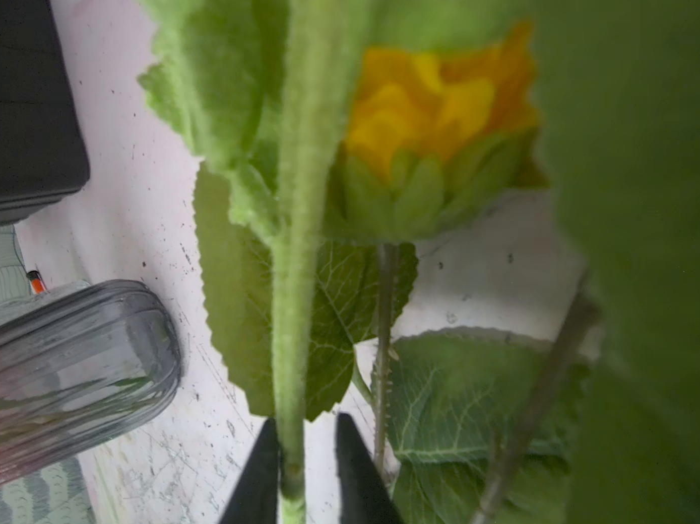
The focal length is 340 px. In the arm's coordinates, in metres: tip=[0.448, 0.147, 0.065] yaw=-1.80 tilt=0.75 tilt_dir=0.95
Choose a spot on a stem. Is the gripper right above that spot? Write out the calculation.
Stem: pixel (380, 443)
Where the gripper would land: (329, 414)
Offset right in the picture ~ 0.003 m
Offset up in the picture ~ -0.026 m
Picture right, in the arm's axes = (cos(yaw), sin(yaw)) = (cos(-1.80), sin(-1.80)) = (-0.227, -0.974)
Picture up, in the arm's axes = (-sin(yaw), cos(yaw)) = (0.974, -0.227)
Move = offset right * picture right + offset up * picture up = 0.003 * (-0.227, -0.974) + (-0.026) * (0.974, -0.227) = (-0.026, 0.003) m
New position = tip + move = (0.448, 0.147) + (-0.026, 0.003) = (0.422, 0.150) m
Length of the move = sqrt((-0.026)**2 + 0.003**2) = 0.026 m
Lined up (within 0.02 m)? 0.026 >= 0.02, so no
